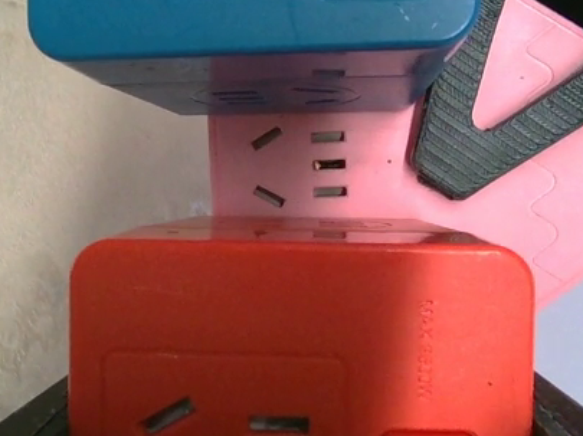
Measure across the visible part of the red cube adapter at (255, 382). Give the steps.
True span ≈ 5.7 cm
Edges: (71, 382), (531, 382)
Span in the image = 531 - 71 = 460 px
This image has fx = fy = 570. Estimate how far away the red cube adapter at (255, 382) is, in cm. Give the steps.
Distance = focal length * true span / span in the image = 570 * 5.7 / 460 = 7.1 cm
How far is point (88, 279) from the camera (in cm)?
7.0
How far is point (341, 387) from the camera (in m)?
0.068
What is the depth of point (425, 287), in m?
0.068
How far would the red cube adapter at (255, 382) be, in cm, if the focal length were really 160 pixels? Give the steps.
Distance = focal length * true span / span in the image = 160 * 5.7 / 460 = 2.0 cm
